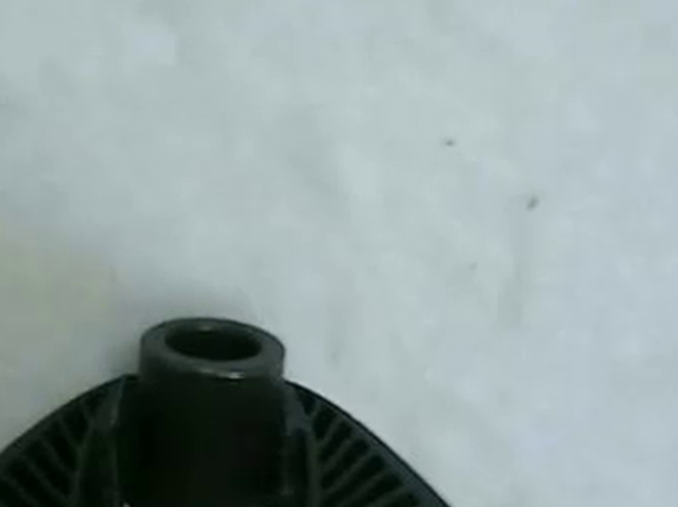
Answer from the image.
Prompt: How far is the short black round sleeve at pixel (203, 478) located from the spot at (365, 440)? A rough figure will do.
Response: 1 in

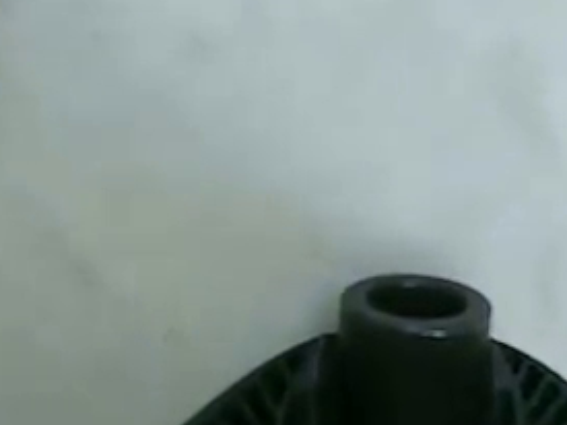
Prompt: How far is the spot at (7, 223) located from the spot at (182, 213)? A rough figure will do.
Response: 1 in

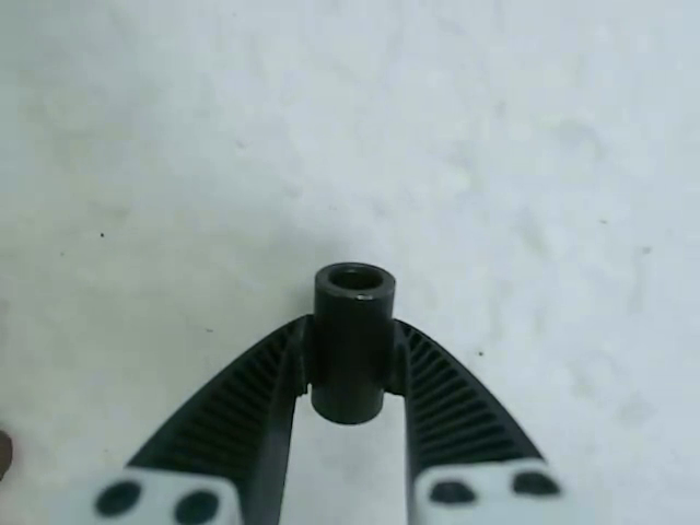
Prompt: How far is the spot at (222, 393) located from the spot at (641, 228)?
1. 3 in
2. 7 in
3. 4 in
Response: 3. 4 in

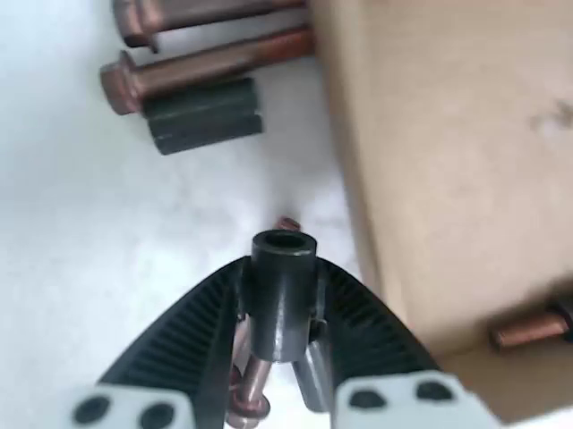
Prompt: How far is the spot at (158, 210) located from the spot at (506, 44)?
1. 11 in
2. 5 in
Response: 2. 5 in

